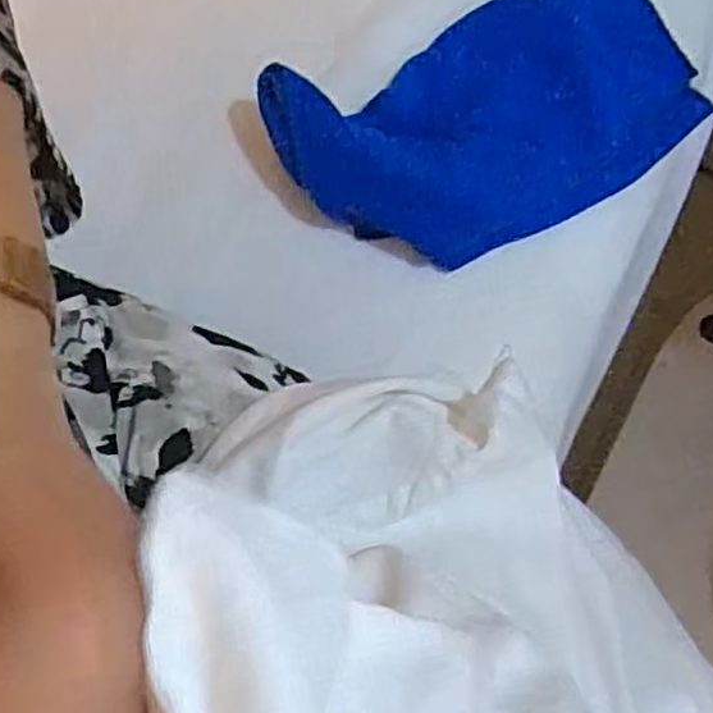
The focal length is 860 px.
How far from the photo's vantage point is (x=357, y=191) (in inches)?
20.18

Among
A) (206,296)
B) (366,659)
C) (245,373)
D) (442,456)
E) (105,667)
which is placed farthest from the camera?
(206,296)

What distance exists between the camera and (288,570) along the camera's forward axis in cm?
19.9

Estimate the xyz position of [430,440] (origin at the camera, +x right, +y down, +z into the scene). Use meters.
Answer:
(0.033, 0.038, 0.388)

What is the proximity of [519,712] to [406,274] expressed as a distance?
0.30 metres

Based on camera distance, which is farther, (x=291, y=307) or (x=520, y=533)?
(x=291, y=307)

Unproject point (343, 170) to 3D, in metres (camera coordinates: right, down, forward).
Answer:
(-0.008, -0.109, 0.507)

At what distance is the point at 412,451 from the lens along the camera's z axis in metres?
0.39

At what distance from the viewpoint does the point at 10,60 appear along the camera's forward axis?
0.884 feet

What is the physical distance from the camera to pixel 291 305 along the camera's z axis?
516 mm

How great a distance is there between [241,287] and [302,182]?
0.07 m

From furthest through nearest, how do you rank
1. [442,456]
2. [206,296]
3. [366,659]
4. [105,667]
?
1. [206,296]
2. [442,456]
3. [366,659]
4. [105,667]

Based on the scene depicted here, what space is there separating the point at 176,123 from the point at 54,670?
1.366 feet

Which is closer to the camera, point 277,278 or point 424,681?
point 424,681

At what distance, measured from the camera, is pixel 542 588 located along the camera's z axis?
1.297ft

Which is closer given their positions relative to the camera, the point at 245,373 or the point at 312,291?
the point at 245,373

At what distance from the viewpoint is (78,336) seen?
0.40 meters

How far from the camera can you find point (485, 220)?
524mm

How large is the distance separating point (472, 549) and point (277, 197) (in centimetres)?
24.9

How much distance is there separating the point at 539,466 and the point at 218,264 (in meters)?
0.23

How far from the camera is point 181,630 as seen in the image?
187mm

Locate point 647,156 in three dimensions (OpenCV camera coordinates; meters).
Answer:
(0.181, -0.125, 0.550)

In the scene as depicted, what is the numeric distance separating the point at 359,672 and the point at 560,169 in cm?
39.0
